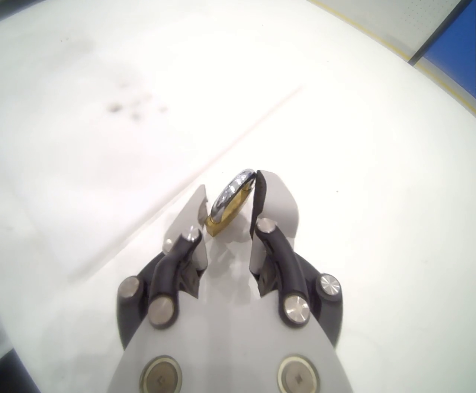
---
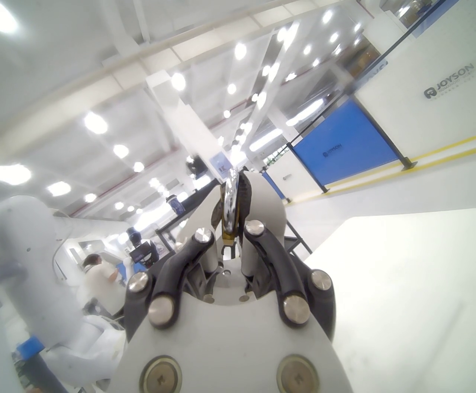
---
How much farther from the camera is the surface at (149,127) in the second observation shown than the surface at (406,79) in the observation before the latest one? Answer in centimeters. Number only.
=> 433.3
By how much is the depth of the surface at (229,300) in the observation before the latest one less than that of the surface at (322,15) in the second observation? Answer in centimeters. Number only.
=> 409.9
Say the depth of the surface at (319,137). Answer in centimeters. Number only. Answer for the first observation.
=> 19.3
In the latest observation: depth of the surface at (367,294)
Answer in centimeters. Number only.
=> 36.2
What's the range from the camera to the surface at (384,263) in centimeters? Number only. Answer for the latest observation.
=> 39.5
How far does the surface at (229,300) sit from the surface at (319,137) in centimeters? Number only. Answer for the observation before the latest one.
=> 17.9
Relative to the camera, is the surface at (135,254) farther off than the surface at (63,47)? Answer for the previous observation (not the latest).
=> No
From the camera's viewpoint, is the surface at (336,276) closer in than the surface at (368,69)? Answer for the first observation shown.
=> Yes
